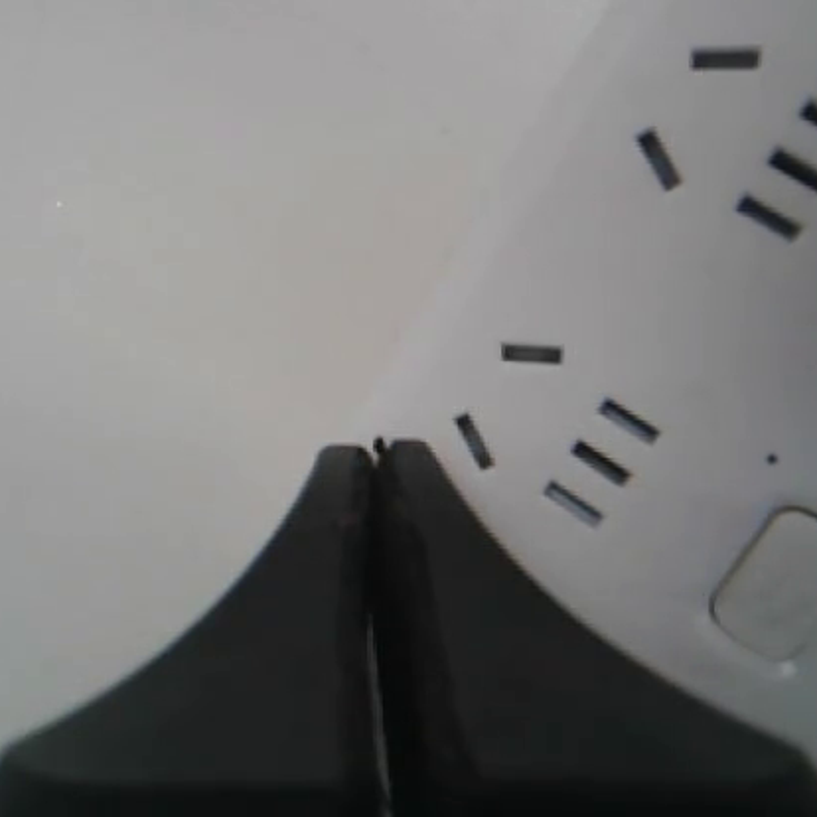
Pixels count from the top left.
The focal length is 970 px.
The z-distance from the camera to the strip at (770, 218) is 4in.
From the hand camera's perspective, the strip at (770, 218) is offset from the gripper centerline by 2in up.
